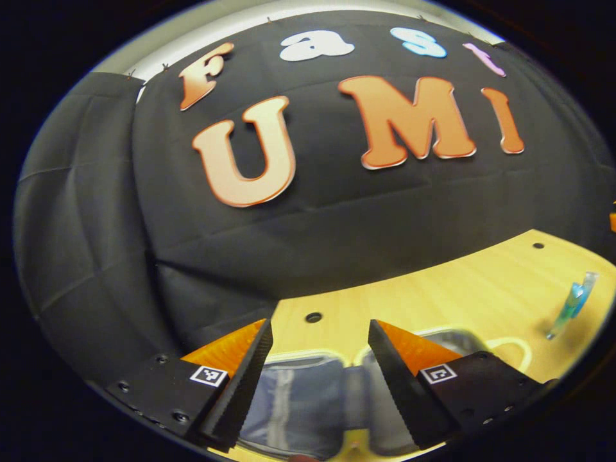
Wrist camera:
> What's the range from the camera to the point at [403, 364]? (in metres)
0.070 metres
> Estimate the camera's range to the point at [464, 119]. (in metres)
0.406 metres
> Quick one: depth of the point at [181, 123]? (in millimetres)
522 millimetres
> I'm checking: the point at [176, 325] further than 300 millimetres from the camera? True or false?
True
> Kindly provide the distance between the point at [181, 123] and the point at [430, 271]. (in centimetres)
107.7 centimetres
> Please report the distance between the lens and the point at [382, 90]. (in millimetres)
419 millimetres
